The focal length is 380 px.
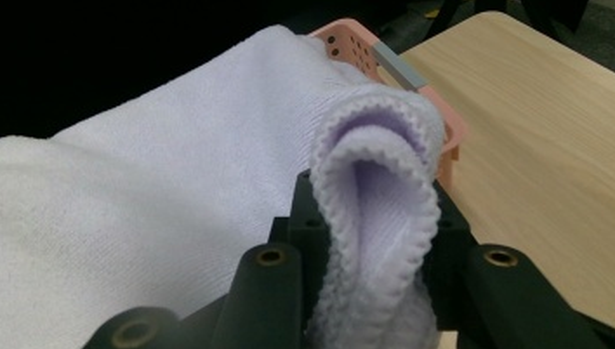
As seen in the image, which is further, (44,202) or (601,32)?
(601,32)

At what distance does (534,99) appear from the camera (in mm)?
354

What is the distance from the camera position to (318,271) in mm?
82

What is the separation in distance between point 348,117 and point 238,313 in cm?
5.1

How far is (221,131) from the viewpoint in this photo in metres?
0.183

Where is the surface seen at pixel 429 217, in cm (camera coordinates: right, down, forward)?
(2.6, 0.9, 7.8)

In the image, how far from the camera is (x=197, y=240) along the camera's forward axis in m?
0.153

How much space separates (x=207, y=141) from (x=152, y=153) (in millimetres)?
26

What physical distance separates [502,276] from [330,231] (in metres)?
0.035

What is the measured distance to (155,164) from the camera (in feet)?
0.589

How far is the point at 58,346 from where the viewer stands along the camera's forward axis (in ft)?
0.351

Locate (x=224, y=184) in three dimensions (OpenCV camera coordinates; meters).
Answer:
(-0.037, 0.005, 0.172)

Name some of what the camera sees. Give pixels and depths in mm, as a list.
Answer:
- towel (136, 219): 143 mm
- grey handle (402, 66): 317 mm

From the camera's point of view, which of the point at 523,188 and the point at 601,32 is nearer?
the point at 523,188

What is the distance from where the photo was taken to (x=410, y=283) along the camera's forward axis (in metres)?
0.078

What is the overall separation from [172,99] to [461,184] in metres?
0.246

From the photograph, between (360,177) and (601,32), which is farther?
(601,32)

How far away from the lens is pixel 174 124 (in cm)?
18.9
